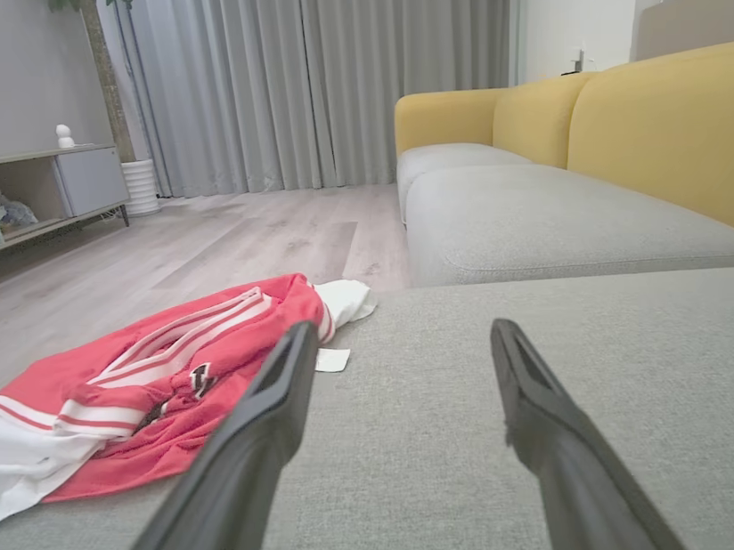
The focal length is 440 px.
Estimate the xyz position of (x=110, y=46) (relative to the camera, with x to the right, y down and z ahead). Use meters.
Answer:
(-1.904, -1.704, 3.434)

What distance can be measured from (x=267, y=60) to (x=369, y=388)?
374.4cm

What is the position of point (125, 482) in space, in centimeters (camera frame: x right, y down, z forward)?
(-14.0, 12.0, 25.2)

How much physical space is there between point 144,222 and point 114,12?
1.713m

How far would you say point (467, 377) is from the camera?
30.3 centimetres

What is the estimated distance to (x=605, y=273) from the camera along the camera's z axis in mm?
644

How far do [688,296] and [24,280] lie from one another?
2.400 meters

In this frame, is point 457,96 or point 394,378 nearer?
point 394,378

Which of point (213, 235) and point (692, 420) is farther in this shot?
point (213, 235)

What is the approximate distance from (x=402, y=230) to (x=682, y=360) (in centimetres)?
195.9

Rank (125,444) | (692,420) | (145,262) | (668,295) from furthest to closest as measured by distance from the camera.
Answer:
(145,262)
(668,295)
(125,444)
(692,420)

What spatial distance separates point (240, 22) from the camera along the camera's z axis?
11.320 ft

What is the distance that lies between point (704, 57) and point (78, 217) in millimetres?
2740

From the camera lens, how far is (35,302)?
171.2cm

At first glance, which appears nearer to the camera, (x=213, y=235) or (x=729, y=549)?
(x=729, y=549)

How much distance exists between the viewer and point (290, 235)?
2.348 m

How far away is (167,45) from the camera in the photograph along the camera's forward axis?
11.570ft

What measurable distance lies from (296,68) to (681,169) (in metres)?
3.203

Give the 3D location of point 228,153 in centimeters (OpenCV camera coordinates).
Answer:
(-114.4, -100.8, 378.0)

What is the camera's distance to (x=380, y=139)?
145.46 inches

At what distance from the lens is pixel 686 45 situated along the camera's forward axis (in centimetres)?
133.5

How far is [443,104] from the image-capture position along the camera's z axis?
2.770 m

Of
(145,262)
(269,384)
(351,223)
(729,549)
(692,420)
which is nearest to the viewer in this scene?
(269,384)
